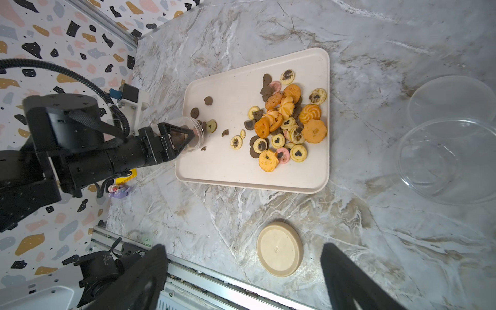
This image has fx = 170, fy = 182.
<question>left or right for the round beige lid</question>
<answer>Right.</answer>
